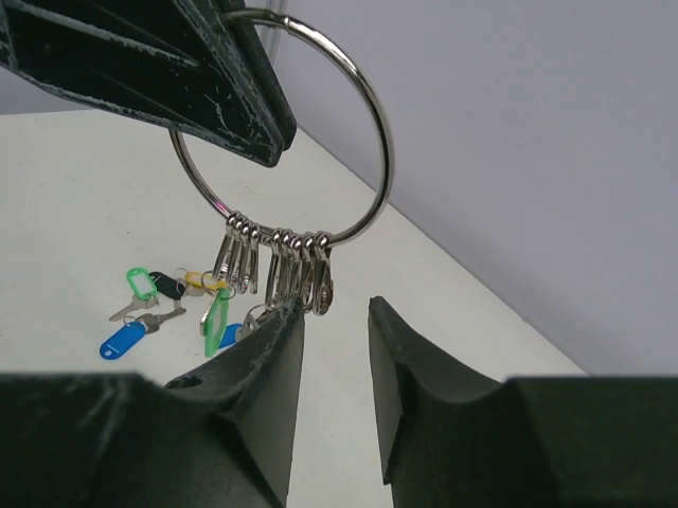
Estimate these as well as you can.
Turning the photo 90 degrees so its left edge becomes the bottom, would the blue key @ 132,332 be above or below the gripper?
below
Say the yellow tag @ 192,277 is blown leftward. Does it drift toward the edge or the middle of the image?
the edge
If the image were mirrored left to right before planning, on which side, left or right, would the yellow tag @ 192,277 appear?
right
